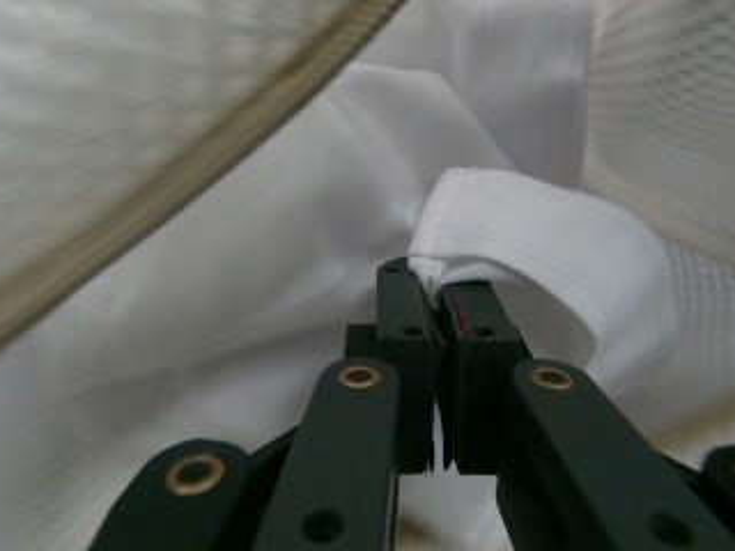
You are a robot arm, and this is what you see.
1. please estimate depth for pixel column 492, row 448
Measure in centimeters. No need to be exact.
8 cm
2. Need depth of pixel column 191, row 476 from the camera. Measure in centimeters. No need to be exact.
6 cm
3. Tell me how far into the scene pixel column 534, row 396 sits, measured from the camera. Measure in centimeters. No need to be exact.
7 cm
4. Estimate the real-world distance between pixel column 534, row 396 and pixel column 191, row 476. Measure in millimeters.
45 mm
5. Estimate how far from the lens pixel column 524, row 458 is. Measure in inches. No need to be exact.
3 in
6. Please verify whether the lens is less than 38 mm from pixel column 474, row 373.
Nope
